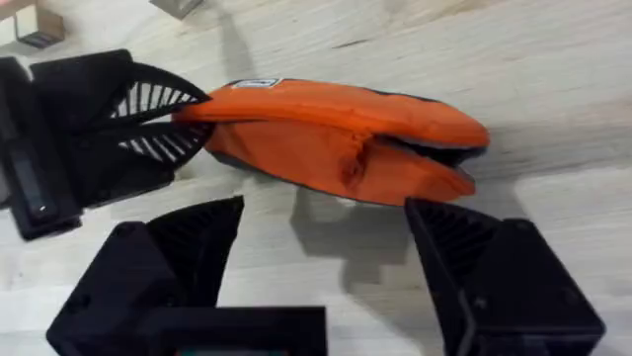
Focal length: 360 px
the spot at <551, 43> or the spot at <107, 137> in front ... the spot at <107, 137>
the spot at <23, 34> or the spot at <380, 168> in front ... the spot at <380, 168>
the spot at <123, 187> or the spot at <31, 196> in front ... the spot at <31, 196>
the spot at <347, 142> distance to camera ... 23.0 centimeters
the spot at <380, 168> distance from the spot at <551, 43> ... 16.5 centimeters
the spot at <107, 137> ↔ the spot at <347, 142> distance ... 14.6 centimeters
true distance the spot at <23, 34> to the spot at <123, 187> ... 30.9 centimeters
